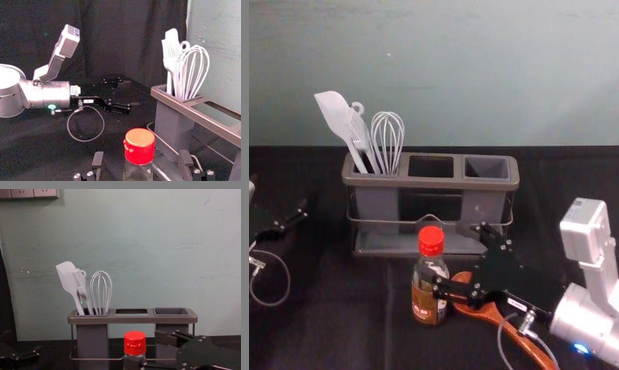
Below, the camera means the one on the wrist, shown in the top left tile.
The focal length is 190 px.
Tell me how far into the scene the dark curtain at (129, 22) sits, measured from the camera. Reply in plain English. Estimated at 32.4 in.
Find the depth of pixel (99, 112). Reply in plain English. That's 21.7 in.
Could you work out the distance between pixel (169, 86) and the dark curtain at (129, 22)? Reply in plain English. It's about 22.9 in.
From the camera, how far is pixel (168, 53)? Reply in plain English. It's about 11.4 in away.
